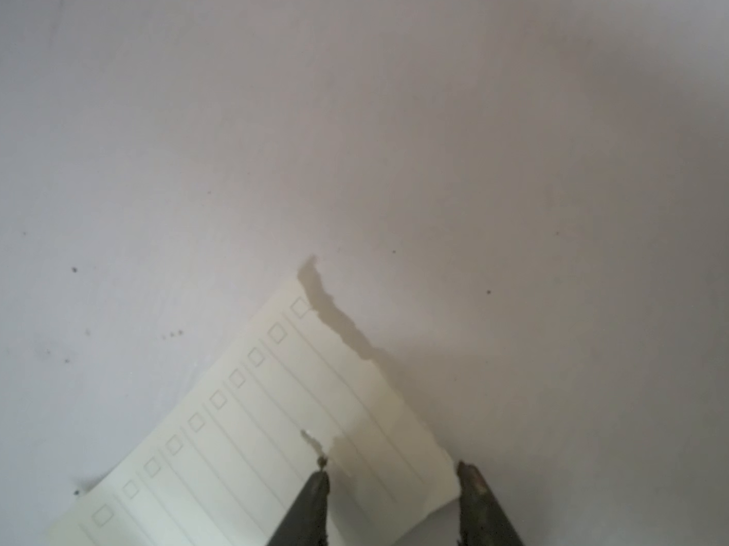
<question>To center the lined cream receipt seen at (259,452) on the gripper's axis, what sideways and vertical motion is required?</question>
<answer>left 3.9cm, up 0.3cm</answer>
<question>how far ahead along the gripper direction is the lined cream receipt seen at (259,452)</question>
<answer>0.9cm</answer>
